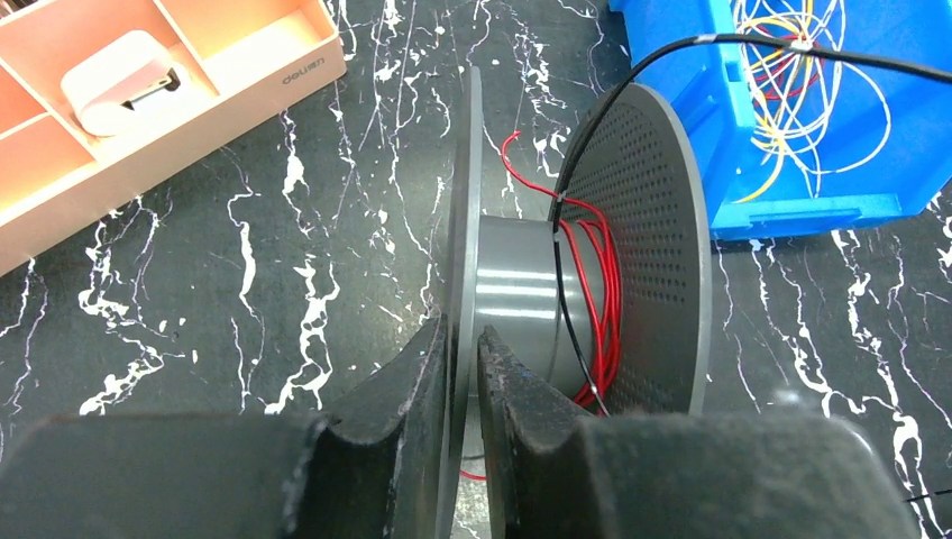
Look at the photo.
[request] If the peach organizer at (256,47) gets towed away from the middle of the image, which side goes last, left or right?
[reply] Right
[request] Pushing the blue bin at (900,28) rightward: does that bring it nearer the image centre?
[reply] No
[request] If the peach organizer at (256,47) were pushed directly toward the centre of the photo, which way would it move in the image, left or right?
[reply] Right
